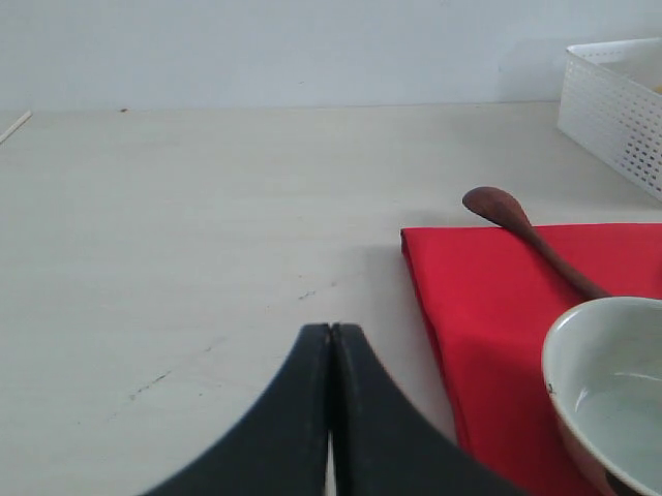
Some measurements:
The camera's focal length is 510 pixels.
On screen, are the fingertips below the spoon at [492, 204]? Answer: yes
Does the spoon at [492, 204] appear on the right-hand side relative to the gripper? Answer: yes
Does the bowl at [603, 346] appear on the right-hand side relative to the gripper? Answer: yes
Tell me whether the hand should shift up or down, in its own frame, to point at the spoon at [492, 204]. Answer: down
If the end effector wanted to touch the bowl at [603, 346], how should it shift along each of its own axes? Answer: right: 5.9 inches, then down: 3.5 inches, then forward: 5.5 inches
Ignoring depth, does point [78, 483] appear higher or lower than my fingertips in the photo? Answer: lower
